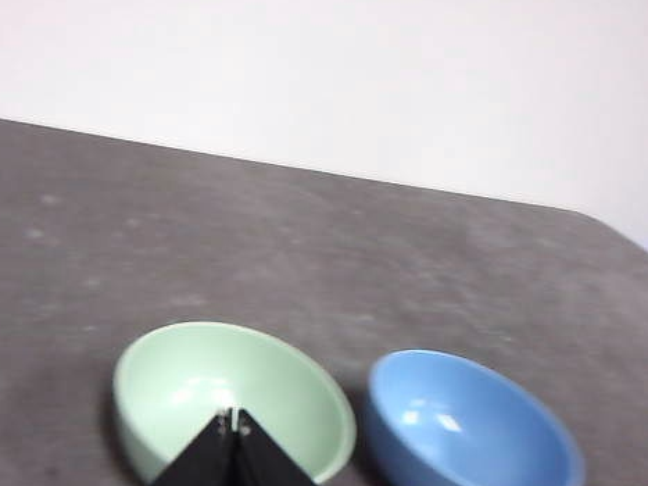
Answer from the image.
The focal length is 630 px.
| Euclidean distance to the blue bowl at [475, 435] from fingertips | 37.5cm. |
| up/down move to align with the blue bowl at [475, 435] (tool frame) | 17.8cm down. |
